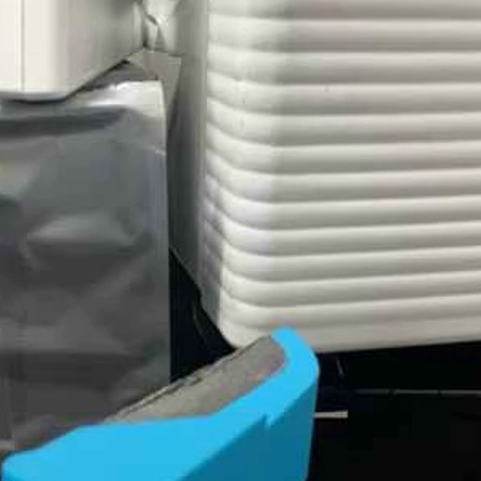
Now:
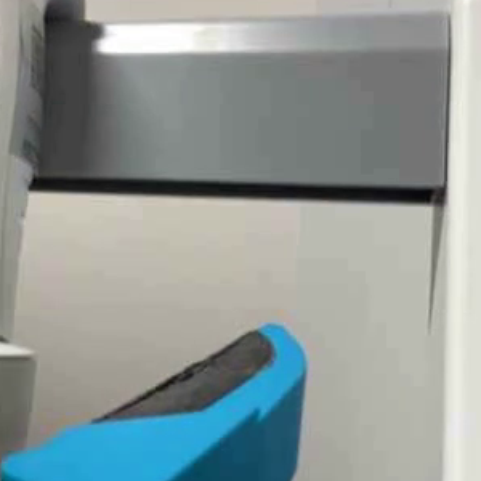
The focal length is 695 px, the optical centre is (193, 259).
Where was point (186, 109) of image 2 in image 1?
out of view
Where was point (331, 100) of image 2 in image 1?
out of view
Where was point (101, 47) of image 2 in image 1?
out of view
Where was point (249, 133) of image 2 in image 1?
out of view
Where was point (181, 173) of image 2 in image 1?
out of view
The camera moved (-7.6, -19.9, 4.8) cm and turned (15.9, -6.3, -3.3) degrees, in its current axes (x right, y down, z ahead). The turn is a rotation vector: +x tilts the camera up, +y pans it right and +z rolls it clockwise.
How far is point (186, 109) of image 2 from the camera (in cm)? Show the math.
Same point in image 1: out of view, so can't triangulate
Estimated depth ≈ 19.9 cm
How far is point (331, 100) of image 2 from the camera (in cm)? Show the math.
Same point in image 1: out of view, so can't triangulate
Estimated depth ≈ 19.2 cm
